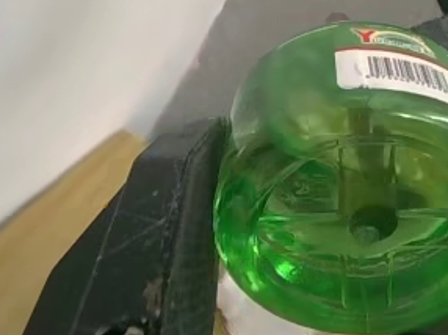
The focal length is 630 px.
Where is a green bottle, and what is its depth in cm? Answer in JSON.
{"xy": [368, 196], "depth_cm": 8.6}
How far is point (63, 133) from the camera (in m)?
0.399
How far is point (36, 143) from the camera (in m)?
0.363
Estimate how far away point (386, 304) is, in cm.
9.3
